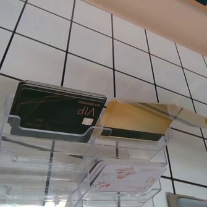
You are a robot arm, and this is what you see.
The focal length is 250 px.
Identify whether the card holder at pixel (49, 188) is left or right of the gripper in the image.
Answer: left
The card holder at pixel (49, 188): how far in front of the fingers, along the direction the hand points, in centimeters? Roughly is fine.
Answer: 14 centimeters
